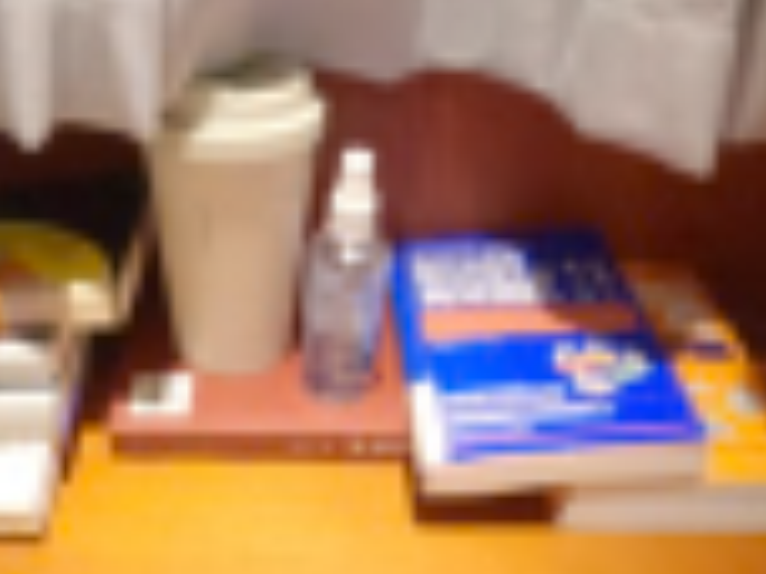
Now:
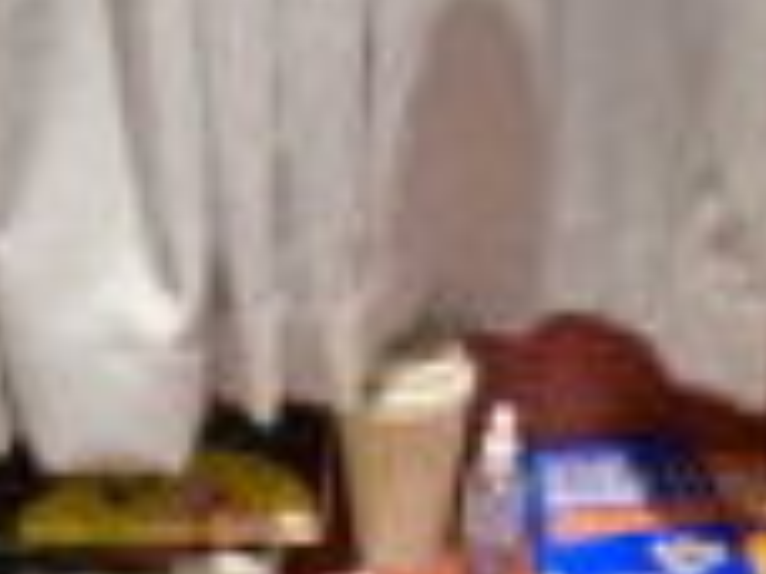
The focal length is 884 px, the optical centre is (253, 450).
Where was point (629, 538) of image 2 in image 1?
[524, 341]
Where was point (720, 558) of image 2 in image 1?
[641, 372]
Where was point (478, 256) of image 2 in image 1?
out of view
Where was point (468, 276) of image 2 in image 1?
out of view
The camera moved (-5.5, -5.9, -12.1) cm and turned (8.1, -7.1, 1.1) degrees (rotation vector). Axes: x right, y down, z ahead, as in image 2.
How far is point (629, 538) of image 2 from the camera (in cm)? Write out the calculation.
In image 1: (524, 341)
Lens distortion: too large to triangulate
Depth ~ 57.0 cm
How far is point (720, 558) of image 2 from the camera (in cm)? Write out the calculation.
In image 1: (641, 372)
Lens distortion: too large to triangulate
Depth ~ 53.3 cm
